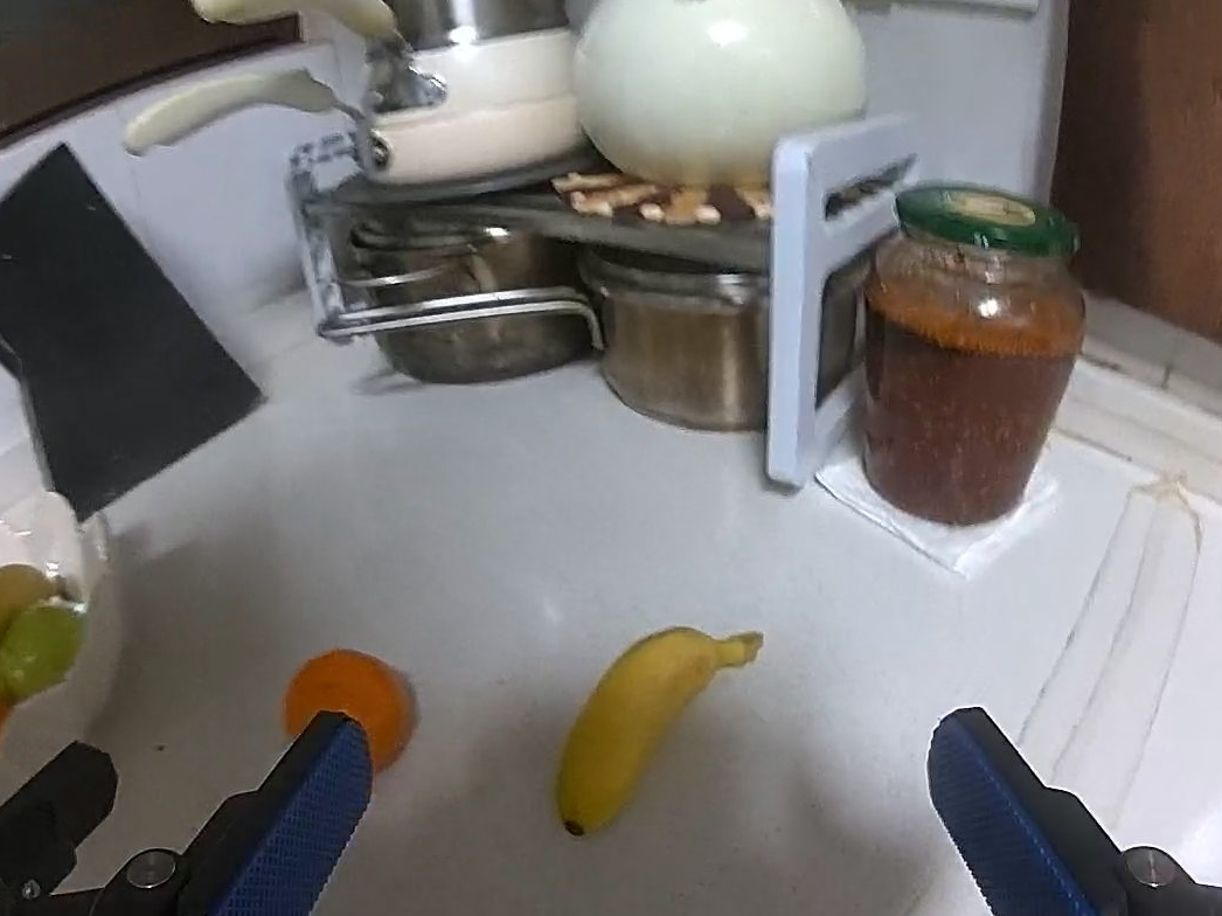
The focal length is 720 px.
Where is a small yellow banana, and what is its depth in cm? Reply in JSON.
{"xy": [639, 723], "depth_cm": 22.8}
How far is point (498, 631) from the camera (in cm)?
29.3
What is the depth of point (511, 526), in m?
0.35
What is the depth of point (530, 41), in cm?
36.9
